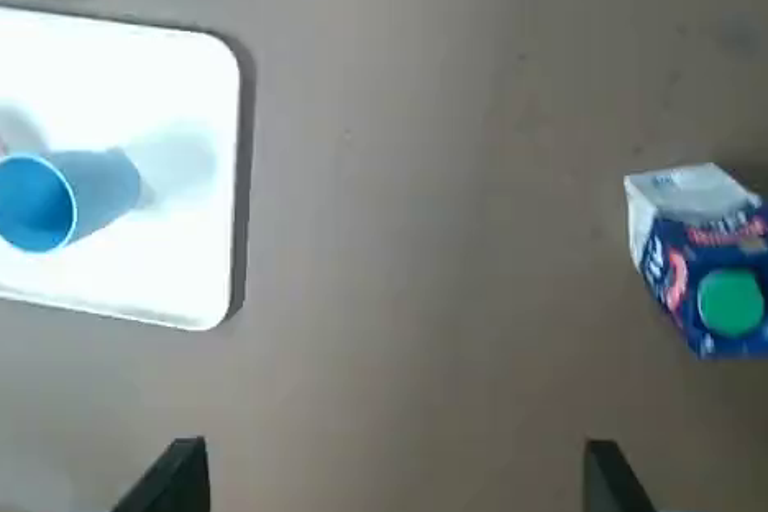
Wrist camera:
To get the tool pointing straight at the milk carton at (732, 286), which way do I go and by how much (mm)?
165 mm to the right, 1 mm up.
What is the remaining forward travel for the fingers to reach the milk carton (mm)?
Around 182 mm.
